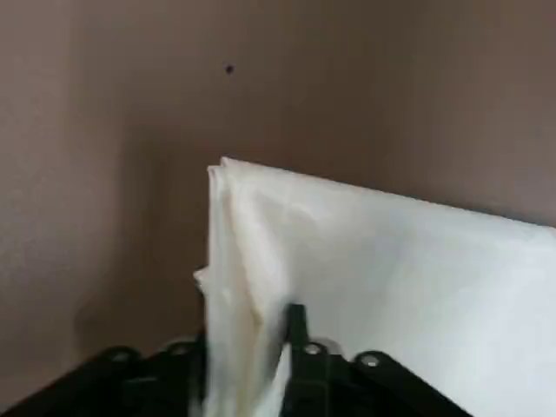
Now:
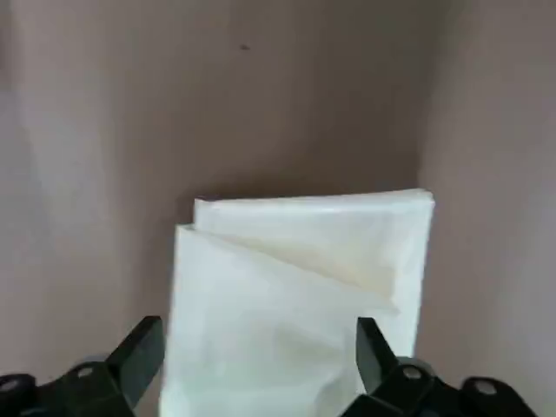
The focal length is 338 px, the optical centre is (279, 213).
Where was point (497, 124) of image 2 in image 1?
[519, 207]
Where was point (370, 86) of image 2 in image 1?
[388, 147]
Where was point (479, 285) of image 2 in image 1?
out of view
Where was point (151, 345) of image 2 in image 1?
on the gripper
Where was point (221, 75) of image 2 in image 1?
[187, 103]
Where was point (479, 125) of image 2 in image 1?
[503, 207]
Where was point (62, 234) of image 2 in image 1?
out of view
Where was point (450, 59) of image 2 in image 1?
[471, 126]
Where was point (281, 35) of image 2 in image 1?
[280, 63]
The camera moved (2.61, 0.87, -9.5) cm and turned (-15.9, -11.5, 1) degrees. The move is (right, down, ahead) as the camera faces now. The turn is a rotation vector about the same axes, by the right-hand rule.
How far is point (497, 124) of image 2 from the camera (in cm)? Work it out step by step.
Same point in image 1: (519, 207)
Lens distortion: small
With the camera's turn undone = (519, 207) rotated by (15.9, 11.5, -1) degrees = (657, 93)
Shift in x = 657 − 497 = 160 px
Pixels from centre = 657 − 279 = 378 px
Depth = (focal length × move right − pixels from centre × move ahead) ÷ shift = (338 × 2.61 − 378 × (-9.5)) ÷ 160 = (882.18 − (-3591)) ÷ 160 = 4473.18 ÷ 160 = 28.0 cm
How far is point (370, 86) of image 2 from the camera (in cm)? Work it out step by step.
Same point in image 1: (388, 147)
Lens distortion: small
With the camera's turn undone = (388, 147) rotated by (15.9, 11.5, -1) degrees = (485, 25)
Shift in x = 485 − 370 = 115 px
Pixels from centre = 485 − 279 = 206 px
Depth = (focal length × move right − pixels from centre × move ahead) ÷ shift = (338 × 2.61 − 206 × (-9.5)) ÷ 115 = (882.18 − (-1957)) ÷ 115 = 2839.18 ÷ 115 = 24.7 cm
